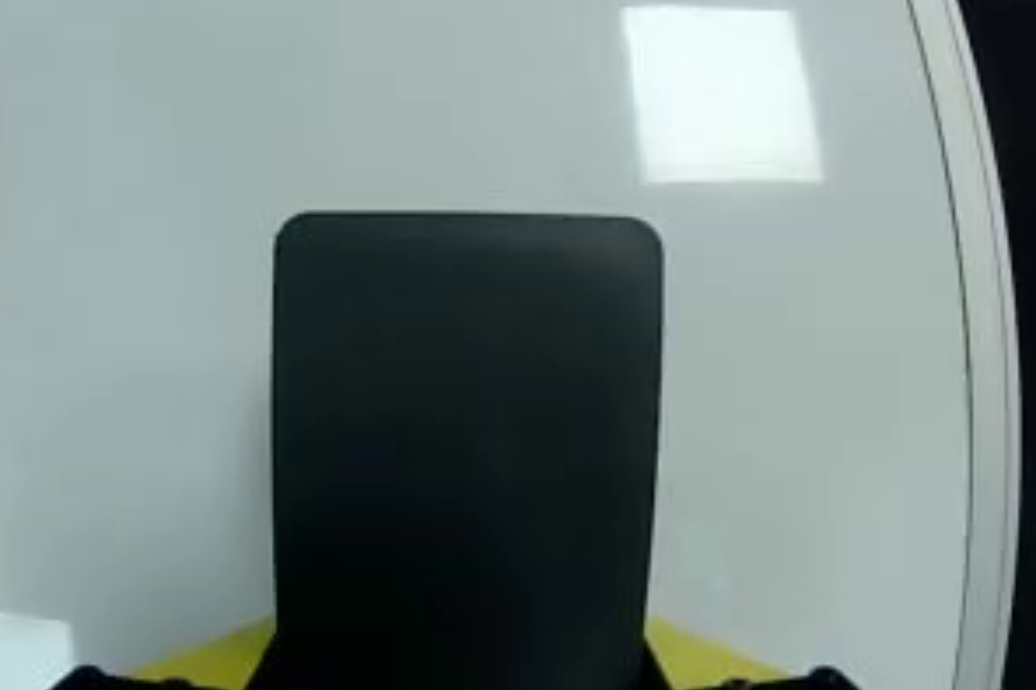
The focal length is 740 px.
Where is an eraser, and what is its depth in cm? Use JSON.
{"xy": [463, 530], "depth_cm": 8.8}
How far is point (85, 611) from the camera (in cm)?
16.1
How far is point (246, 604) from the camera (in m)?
0.16
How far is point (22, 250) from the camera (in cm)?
16.5
